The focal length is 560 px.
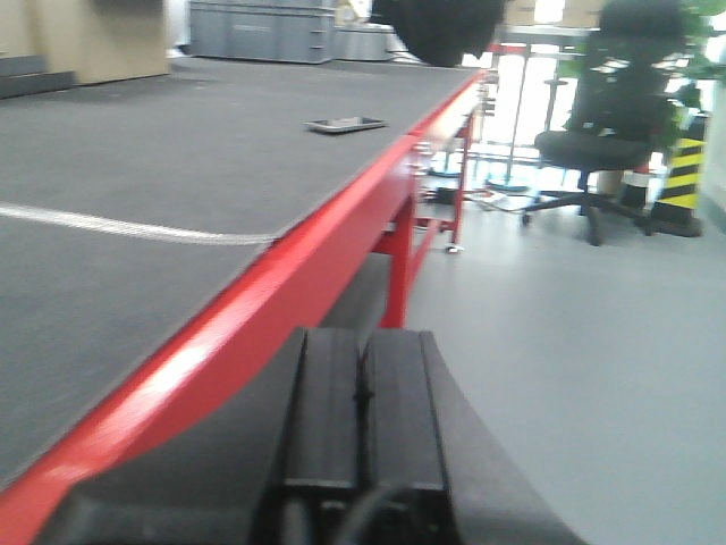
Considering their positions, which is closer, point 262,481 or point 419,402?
point 262,481

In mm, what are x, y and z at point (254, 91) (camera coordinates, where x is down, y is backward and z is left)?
(-403, -1481, 253)

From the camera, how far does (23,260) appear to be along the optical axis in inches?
18.48

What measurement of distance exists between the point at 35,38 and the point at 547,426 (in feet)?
5.05

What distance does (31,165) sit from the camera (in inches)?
28.23

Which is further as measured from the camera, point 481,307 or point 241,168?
point 481,307

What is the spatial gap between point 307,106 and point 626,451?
1192 mm

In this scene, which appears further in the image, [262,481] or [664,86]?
[664,86]

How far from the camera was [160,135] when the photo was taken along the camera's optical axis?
0.91 m

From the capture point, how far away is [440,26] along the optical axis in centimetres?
263.9

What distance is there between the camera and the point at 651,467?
1.40 meters

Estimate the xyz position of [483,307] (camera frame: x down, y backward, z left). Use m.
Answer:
(0.247, -2.176, -0.520)

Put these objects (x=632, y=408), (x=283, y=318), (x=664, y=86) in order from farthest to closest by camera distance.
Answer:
1. (x=664, y=86)
2. (x=632, y=408)
3. (x=283, y=318)

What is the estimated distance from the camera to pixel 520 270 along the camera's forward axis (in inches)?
98.51

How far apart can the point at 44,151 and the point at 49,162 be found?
0.06 metres

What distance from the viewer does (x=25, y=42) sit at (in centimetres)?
109.3

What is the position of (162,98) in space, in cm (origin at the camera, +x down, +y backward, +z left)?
(-32.5, -125.4, 41.9)

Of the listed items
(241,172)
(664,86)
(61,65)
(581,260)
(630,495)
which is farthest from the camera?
(664,86)

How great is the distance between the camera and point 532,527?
0.06m

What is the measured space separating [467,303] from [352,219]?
164.6 centimetres

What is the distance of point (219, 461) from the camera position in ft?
0.24

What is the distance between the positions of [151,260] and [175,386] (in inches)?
7.23

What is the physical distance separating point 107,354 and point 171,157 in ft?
1.58
